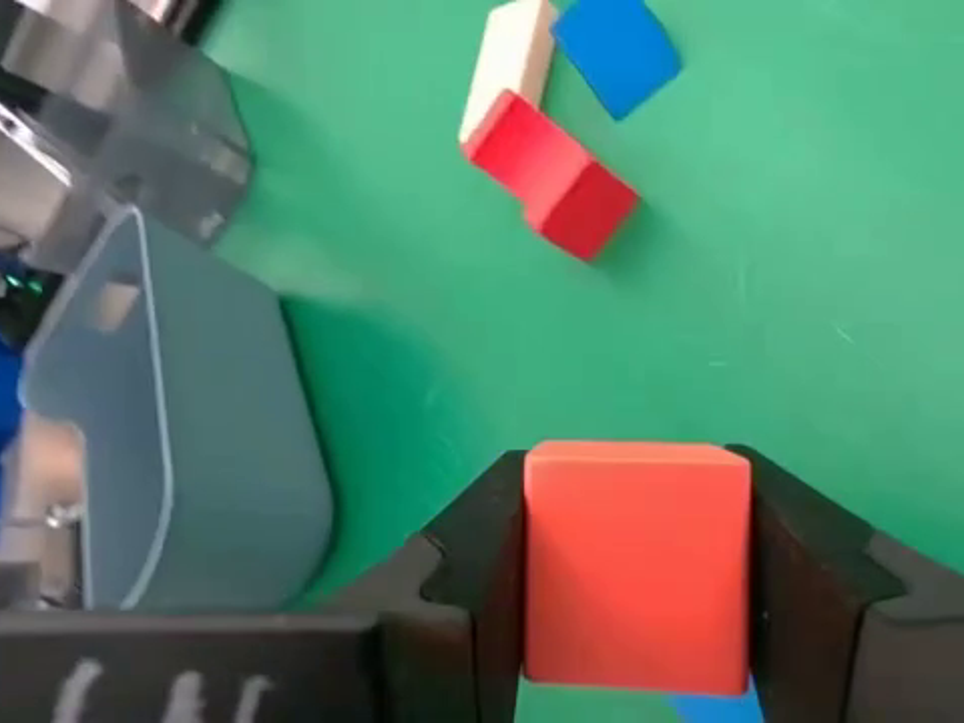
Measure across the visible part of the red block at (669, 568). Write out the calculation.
Real span: about 2.9 cm
Edges: (527, 565), (747, 570)
Span in the image = sqrt((747 - 527)^2 + (570 - 565)^2) = 220 px
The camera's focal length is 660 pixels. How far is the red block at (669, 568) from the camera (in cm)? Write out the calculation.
Distance from the camera = focal length * real span / span in the image = 660 * 2.9 / 220 = 8.7 cm
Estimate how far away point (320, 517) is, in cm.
27.1
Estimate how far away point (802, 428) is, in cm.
17.2
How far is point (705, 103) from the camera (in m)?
0.214
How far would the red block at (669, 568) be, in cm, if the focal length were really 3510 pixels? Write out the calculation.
Distance from the camera = focal length * real span / span in the image = 3510 * 2.9 / 220 = 46.3 cm
